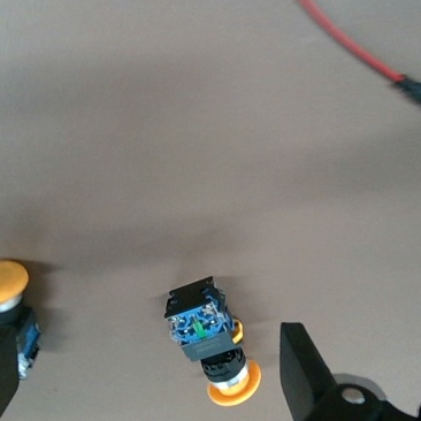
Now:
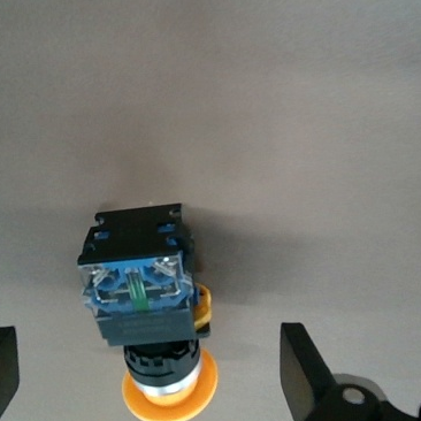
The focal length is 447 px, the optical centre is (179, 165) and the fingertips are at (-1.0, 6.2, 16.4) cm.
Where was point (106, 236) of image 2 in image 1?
[176, 301]
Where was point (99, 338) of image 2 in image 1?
[186, 358]
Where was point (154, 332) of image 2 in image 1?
[213, 348]
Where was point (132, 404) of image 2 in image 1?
[213, 396]
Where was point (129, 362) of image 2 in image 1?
[205, 370]
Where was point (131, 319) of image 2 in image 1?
[198, 342]
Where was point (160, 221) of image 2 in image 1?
[202, 287]
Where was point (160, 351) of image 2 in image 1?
[219, 359]
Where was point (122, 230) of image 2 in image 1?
[184, 296]
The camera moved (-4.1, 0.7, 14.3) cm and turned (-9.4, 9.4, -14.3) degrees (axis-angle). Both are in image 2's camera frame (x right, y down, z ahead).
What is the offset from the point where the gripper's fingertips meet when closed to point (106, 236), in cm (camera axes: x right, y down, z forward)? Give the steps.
In image 1: (176, 301)
Lens distortion: small
With the camera's turn undone = (176, 301) rotated by (9.4, -9.4, 14.3) degrees = (80, 213)
Disparity in x = 80 - 106 = -26 px
Pixels from centre = 80 - 179 = -99 px
Depth = (focal length × move right - pixels from centre × move ahead) / disparity = (447 × (-4.1) - (-99) × 14.3) / (-26) = (-1832.7 - (-1415.7)) / (-26) = -417 / (-26) = 16.0 cm
Right of the camera = (x - centre x) × depth / focal length = (106 - 179) × 16.0 / 447 = -2.6 cm
Down from the camera = (y - centre y) × depth / focal length = (236 - 165) × 16.0 / 447 = 2.5 cm
Offset = (right, down, depth) - fingertips = (-2.6, 2.5, 16.0) - (-1.0, 6.2, 16.4) = (-1.6, -3.7, -0.4) cm
Would closing now pinch that exact spot? no
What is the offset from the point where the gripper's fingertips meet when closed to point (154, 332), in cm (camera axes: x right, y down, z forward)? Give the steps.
In image 1: (213, 348)
Lens distortion: small
With the camera's turn undone = (213, 348) rotated by (9.4, -9.4, 14.3) degrees = (105, 262)
Disparity in y = 262 - 332 = -70 px
Pixels from centre = 262 - 165 = 97 px
Depth = (focal length × move down - pixels from centre × move ahead) / disparity = (447 × 0.7 - 97 × 14.3) / (-70) = (312.9 - 1387.1) / (-70) = -1074.2 / (-70) = 15.3 cm
Right of the camera = (x - centre x) × depth / focal length = (154 - 179) × 15.3 / 447 = -0.9 cm
Down from the camera = (y - centre y) × depth / focal length = (332 - 165) × 15.3 / 447 = 5.7 cm
Offset = (right, down, depth) - fingertips = (-0.9, 5.7, 15.3) - (-1.0, 6.2, 16.4) = (0.1, -0.5, -1.1) cm
Would closing now pinch that exact spot? yes
